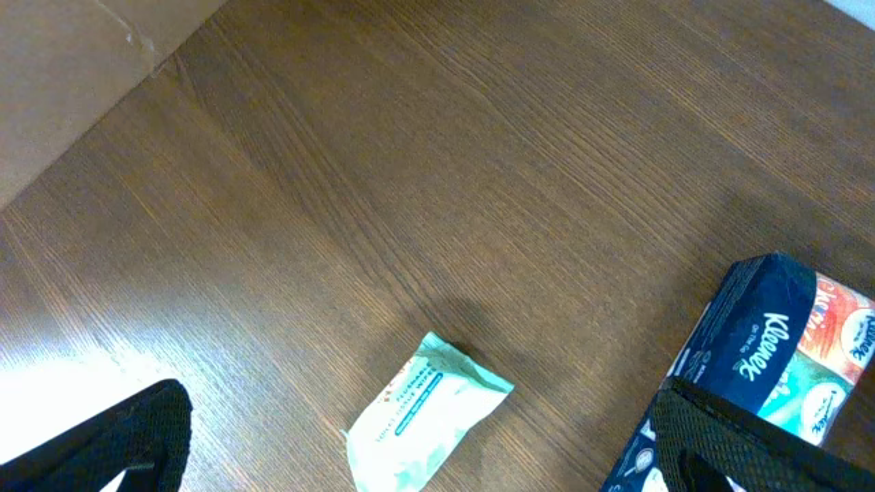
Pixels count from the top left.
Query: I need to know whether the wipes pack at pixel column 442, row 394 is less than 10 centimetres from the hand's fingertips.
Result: no
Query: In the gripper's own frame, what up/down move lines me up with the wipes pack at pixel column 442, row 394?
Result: 14.0 centimetres down
